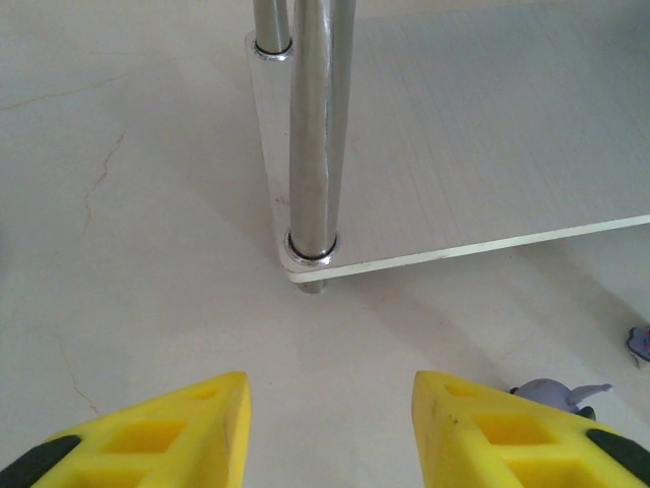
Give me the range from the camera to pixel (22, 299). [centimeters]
27.0 cm
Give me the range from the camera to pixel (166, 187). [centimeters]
31.2 cm
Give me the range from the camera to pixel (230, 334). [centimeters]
26.7 cm
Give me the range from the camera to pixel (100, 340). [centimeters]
26.1 cm
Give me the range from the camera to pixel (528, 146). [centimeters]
26.3 cm
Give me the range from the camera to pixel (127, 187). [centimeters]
31.0 cm
